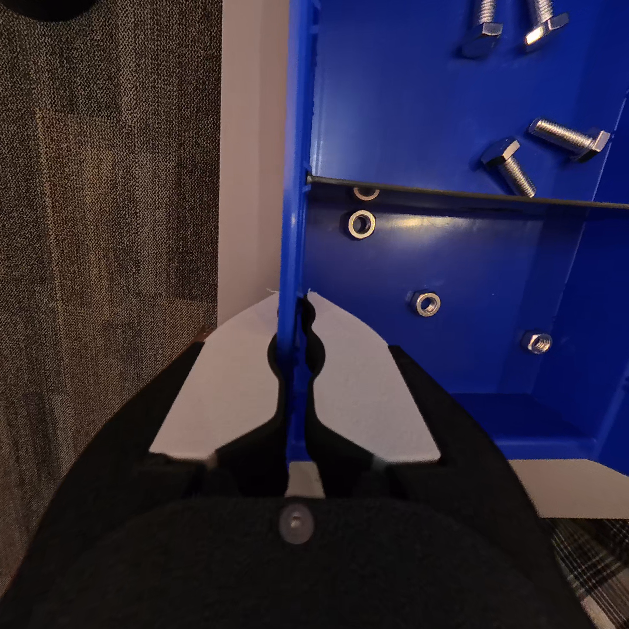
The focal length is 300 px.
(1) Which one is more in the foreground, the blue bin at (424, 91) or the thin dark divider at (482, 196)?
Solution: the thin dark divider
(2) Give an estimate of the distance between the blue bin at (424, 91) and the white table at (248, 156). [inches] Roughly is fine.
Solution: approximately 4 inches
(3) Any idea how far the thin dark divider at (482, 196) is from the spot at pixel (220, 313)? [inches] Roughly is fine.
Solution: approximately 6 inches
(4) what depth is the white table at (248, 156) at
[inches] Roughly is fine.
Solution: approximately 7 inches
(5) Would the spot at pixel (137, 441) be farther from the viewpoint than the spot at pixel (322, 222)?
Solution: no
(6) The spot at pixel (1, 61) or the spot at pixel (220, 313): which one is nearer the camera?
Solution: the spot at pixel (220, 313)
